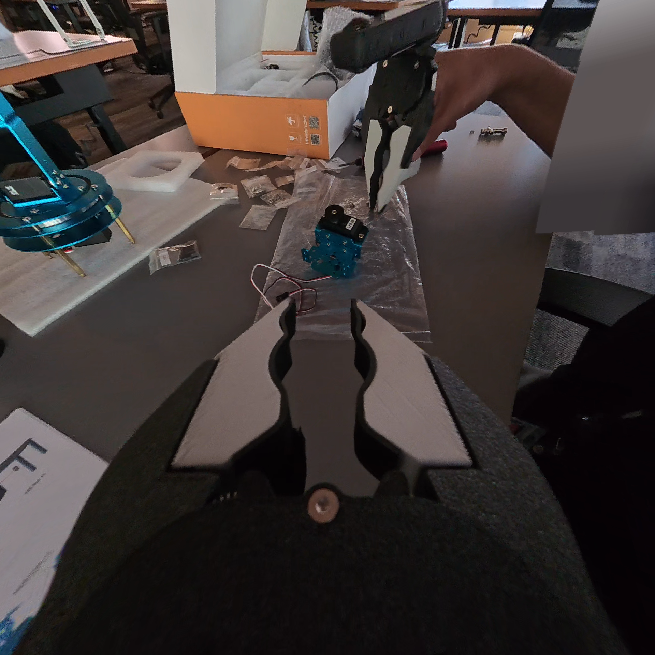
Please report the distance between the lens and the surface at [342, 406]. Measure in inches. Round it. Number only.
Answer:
9
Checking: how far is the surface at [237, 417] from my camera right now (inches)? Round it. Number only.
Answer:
3
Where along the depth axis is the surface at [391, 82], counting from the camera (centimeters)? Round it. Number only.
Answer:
30
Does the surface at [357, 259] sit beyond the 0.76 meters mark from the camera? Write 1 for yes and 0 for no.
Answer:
0
